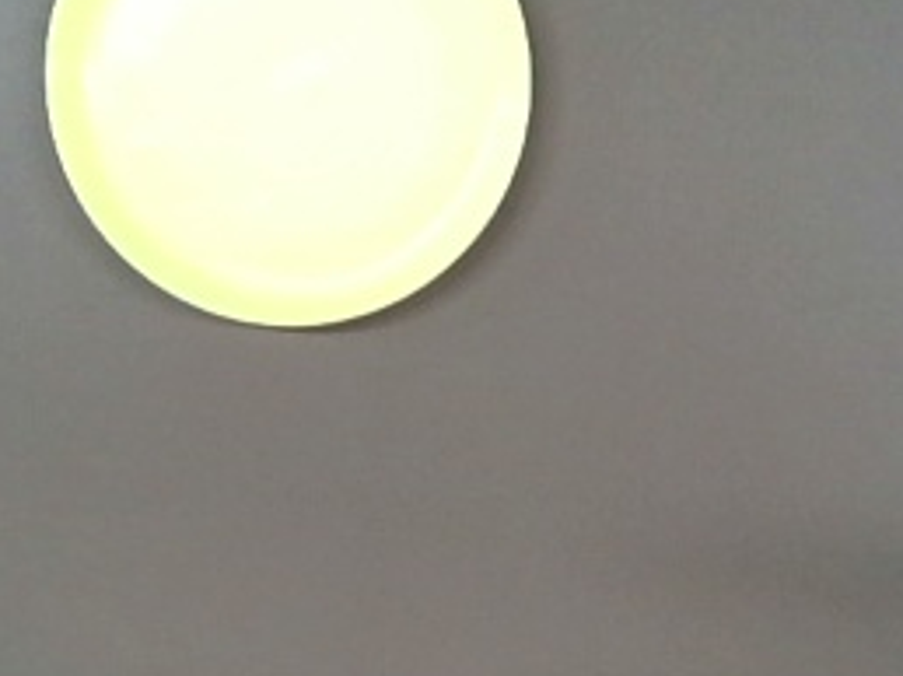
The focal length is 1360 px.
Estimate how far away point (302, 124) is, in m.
0.53
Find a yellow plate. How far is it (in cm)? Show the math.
Location: (288, 68)
Endpoints: (47, 77), (530, 77)
Span in pixels = 530 - 47 = 483 px
Actual span ≈ 18.6 cm
Distance = focal length * actual span / span in pixels = 1360 * 18.6 / 483 = 52.4 cm
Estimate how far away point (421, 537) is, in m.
0.56
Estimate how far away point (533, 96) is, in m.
0.53
